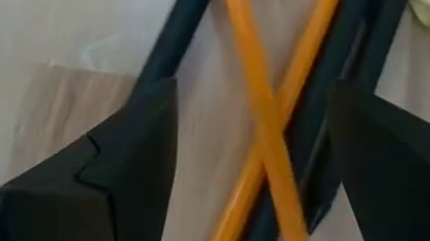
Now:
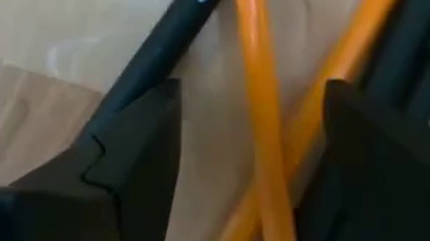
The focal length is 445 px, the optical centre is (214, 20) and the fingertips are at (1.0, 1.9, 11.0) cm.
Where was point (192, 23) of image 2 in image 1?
[193, 16]
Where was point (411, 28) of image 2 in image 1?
out of view
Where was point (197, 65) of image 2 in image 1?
[201, 48]
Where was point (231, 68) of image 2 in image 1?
[226, 48]
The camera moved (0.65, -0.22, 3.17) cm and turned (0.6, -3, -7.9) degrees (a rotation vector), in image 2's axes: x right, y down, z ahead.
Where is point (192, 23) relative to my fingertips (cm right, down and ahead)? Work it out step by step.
Match in image 1: (193, 16)
Lens distortion: small
Corrected for the turn = (193, 16) rotated by (-0.6, 3, 7.9) degrees = (217, 19)
Shift in x = 217 − 192 = 25 px
Pixels from centre = 217 − 214 = 3 px
Depth = (focal length × move right − pixels from centre × move ahead) ÷ shift = (445 × 0.65 − 3 × 3.17) ÷ 25 = (289.25 − 9.51) ÷ 25 = 279.74 ÷ 25 = 11.2 cm
Right of the camera = (x − centre x) × depth ÷ focal length = (192 − 214) × 11.2 ÷ 445 = -0.6 cm
Down from the camera = (y − centre y) × depth ÷ focal length = (23 − 20) × 11.2 ÷ 445 = 0.1 cm
Offset = (right, down, depth) − fingertips = (-0.6, 0.1, 11.2) − (1.0, 1.9, 11.0) = (-1.6, -1.8, 0.2) cm
Between the fingers? maybe
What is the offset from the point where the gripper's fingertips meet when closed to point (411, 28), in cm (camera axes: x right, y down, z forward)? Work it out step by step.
Match in image 1: out of view, so can't triangulate
Depth by eye ≈ 11.8 cm
Right of the camera = (x − centre x) × depth ÷ focal length = (411 − 214) × 11.8 ÷ 445 = 5.2 cm
Down from the camera = (y − centre y) × depth ÷ focal length = (28 − 20) × 11.8 ÷ 445 = 0.2 cm
Offset = (right, down, depth) − fingertips = (5.2, 0.2, 11.8) − (1.0, 1.9, 11.0) = (4.2, -1.7, 0.8) cm
Between the fingers? maybe
